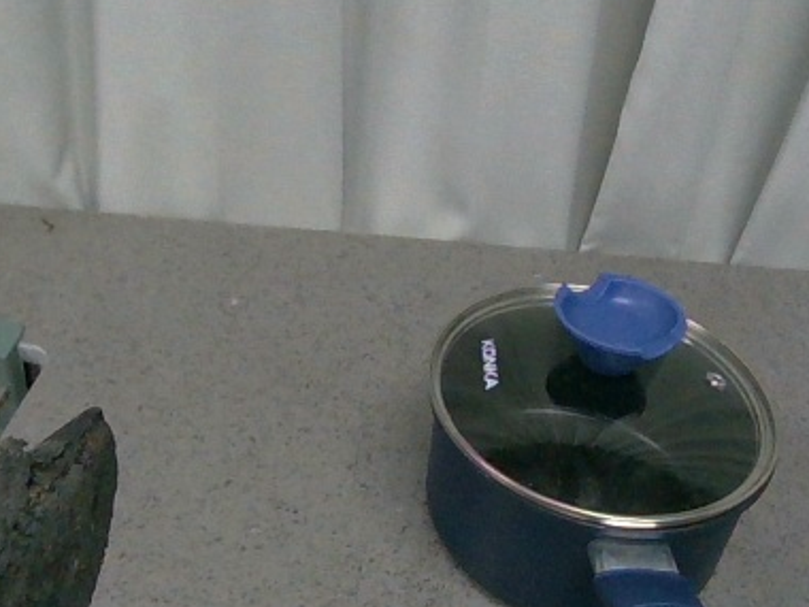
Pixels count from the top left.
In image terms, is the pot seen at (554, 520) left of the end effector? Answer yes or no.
No.
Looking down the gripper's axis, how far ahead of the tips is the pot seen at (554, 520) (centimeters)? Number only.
18.2
